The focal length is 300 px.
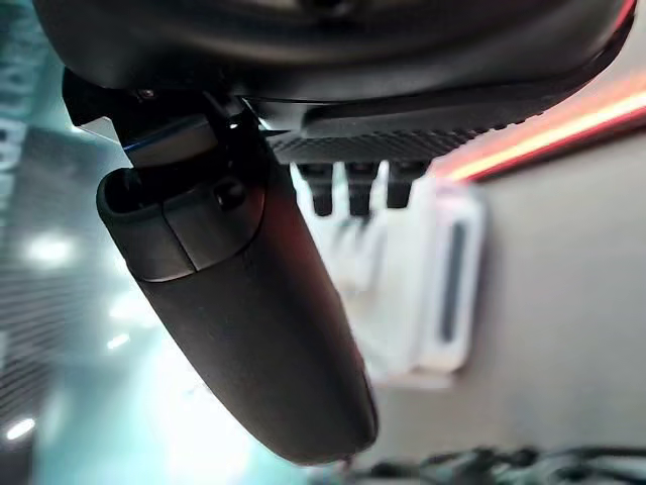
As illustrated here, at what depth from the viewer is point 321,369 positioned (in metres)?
0.063

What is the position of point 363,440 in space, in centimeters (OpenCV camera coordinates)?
(1.1, 4.5, 7.2)

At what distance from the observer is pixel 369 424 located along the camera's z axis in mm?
72

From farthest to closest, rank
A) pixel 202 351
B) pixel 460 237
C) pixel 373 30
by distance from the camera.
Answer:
pixel 460 237 → pixel 202 351 → pixel 373 30

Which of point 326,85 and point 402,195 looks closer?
point 326,85

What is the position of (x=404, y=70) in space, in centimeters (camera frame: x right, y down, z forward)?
(1.3, -2.7, 4.5)

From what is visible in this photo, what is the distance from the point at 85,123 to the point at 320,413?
7.2 cm

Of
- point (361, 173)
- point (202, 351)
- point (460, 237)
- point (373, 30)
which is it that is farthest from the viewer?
point (460, 237)

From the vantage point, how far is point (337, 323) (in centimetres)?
6.4

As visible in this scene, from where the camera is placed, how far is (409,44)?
0.042 metres

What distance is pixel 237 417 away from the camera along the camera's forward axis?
0.223 ft

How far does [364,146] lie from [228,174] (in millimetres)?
37

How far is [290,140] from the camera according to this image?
7.4 centimetres

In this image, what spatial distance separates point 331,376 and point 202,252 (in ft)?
0.119

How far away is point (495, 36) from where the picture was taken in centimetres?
4.1

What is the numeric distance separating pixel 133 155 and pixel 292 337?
1.74 inches

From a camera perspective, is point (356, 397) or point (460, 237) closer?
point (356, 397)

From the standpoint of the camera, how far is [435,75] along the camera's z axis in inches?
1.82

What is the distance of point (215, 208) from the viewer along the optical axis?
0.172ft

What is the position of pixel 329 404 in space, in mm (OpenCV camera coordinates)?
(2, 33, 66)

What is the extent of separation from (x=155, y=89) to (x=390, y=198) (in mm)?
137

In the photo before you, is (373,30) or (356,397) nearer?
(373,30)
